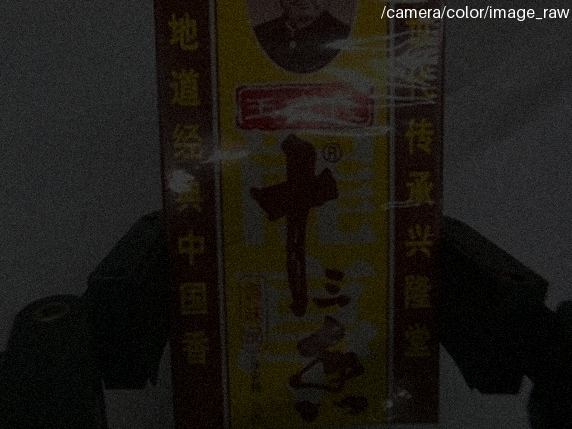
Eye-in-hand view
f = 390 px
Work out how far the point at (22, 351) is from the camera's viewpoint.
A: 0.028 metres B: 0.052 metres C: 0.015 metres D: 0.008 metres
B: 0.052 metres
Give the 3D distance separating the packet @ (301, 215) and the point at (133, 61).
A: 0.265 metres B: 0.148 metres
B: 0.148 metres
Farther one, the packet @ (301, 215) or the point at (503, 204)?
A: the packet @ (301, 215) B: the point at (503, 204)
B: the point at (503, 204)
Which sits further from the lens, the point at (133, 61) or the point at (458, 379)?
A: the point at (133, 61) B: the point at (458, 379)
A: the point at (133, 61)
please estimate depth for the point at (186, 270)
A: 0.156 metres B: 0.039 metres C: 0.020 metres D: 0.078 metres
D: 0.078 metres
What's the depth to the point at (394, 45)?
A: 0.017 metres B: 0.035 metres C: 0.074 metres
C: 0.074 metres
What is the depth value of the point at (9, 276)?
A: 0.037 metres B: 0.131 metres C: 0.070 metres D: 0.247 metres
B: 0.131 metres
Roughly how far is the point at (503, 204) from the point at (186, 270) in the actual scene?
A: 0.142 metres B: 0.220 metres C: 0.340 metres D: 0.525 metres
A: 0.142 metres
